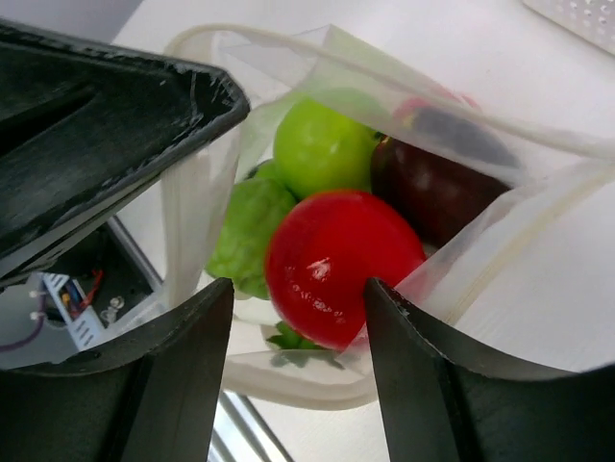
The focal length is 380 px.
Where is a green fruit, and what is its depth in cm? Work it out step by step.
Position in the image: (323, 148)
Edges: (274, 143), (369, 159)
Apparent size = √((369 − 274)² + (159 − 143)²) = 96 px
Physical size ≈ 6.0 cm
Distance from the camera = focal length × physical size / apparent size = 380 × 6.0 / 96 = 23.8 cm
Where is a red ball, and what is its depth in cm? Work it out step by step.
Position in the image: (342, 238)
Edges: (283, 318), (385, 204)
Apparent size = √((385 − 283)² + (318 − 204)²) = 153 px
Physical size ≈ 7.7 cm
Distance from the camera = focal length × physical size / apparent size = 380 × 7.7 / 153 = 19.1 cm
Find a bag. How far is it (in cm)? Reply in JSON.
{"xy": [498, 313], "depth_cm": 27.5}
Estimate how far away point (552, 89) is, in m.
0.29
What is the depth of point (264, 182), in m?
0.24
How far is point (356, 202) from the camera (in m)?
0.19
